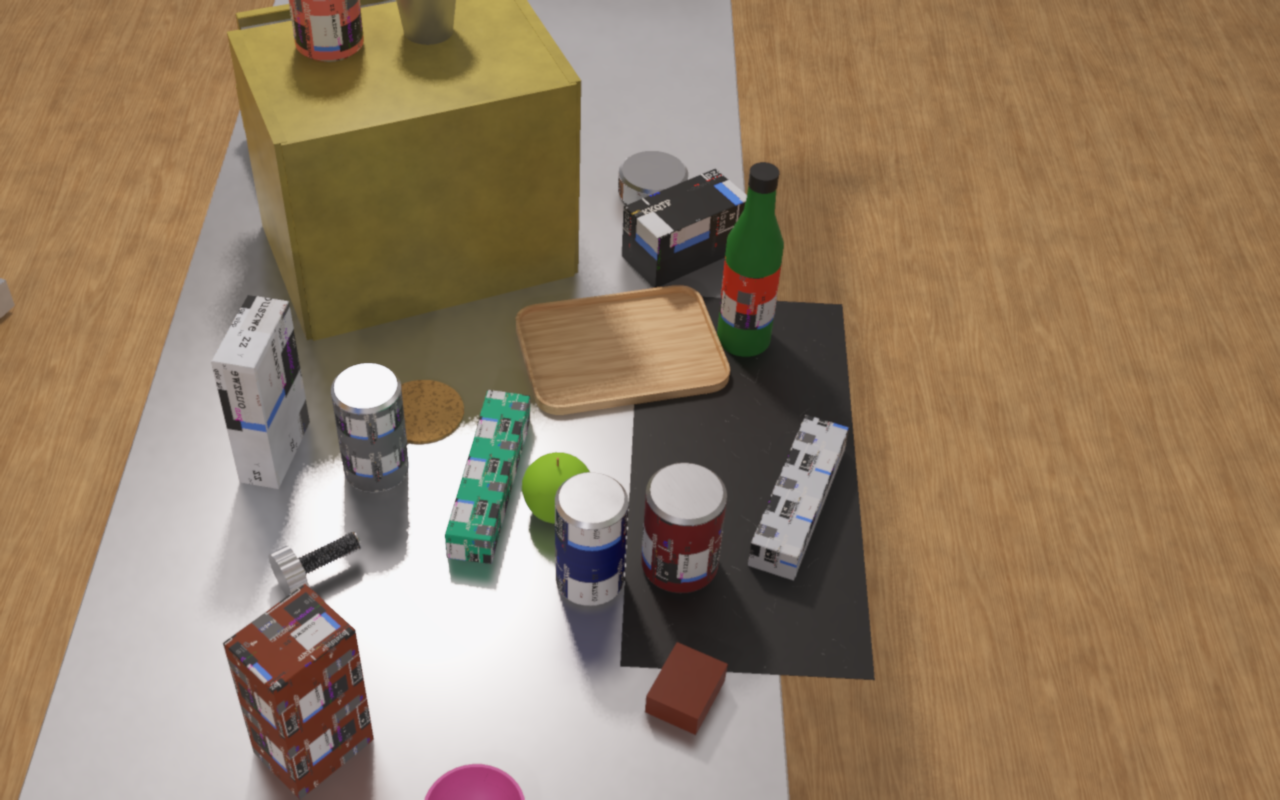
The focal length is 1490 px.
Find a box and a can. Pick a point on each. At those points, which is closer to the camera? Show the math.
Box: pixel (681, 227), depth ≈ 166.7 cm
Can: pixel (371, 427), depth ≈ 140.9 cm
Comparison: 140.9 < 166.7
Answer: can
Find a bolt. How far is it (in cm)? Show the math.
Location: (301, 566)
Edges: (275, 575), (357, 536)
Size in the image = √((357 − 275)² + (575 − 536)²) = 91 px
Real size ≈ 8.6 cm
Distance = focal length × real size ÷ size in the image = 1490 × 8.6 ÷ 91 = 140.8 cm
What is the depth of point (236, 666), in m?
1.16
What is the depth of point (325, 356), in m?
1.61
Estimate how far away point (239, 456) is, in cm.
145.3
